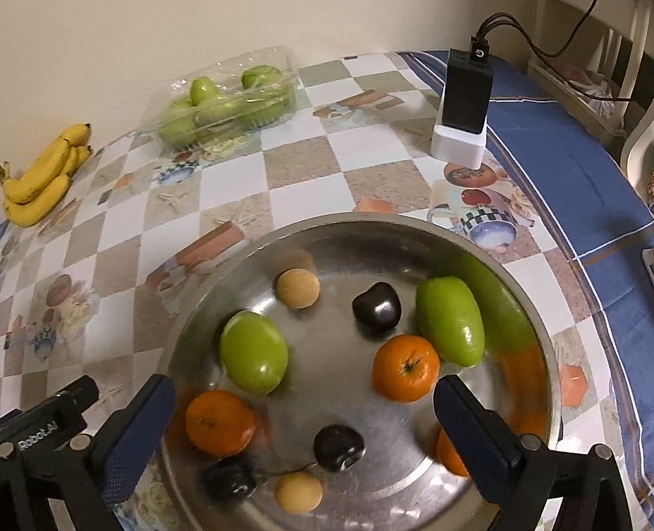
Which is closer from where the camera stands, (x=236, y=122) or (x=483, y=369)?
(x=483, y=369)

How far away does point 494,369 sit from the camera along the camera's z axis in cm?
16.1

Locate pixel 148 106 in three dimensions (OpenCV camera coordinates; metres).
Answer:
(-0.222, -0.212, 0.306)

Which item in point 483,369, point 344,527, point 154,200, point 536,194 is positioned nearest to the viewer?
point 344,527

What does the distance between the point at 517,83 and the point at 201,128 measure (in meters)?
0.449

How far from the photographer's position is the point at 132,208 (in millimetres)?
285

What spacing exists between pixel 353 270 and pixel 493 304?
9.5cm

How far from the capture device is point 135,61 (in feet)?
1.024

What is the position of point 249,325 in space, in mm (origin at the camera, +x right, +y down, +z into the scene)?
(-44, 34, 168)

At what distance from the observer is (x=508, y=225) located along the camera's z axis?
0.215 metres

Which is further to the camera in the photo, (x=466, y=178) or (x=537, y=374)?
(x=466, y=178)

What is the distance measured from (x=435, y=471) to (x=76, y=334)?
321 mm

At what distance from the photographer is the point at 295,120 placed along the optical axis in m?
0.317

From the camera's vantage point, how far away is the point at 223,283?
0.614 feet

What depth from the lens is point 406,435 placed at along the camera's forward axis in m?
0.155

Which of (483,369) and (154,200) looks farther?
(154,200)

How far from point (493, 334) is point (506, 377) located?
1.10 inches

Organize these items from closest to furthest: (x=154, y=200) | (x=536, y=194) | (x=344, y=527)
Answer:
(x=344, y=527), (x=536, y=194), (x=154, y=200)

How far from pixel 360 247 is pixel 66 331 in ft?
0.965

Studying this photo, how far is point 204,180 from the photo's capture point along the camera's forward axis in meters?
0.285

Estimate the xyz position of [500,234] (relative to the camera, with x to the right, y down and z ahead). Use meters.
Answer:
(0.136, -0.026, 0.213)

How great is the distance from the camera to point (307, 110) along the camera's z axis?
32.4 centimetres

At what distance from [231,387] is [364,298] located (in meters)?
0.102
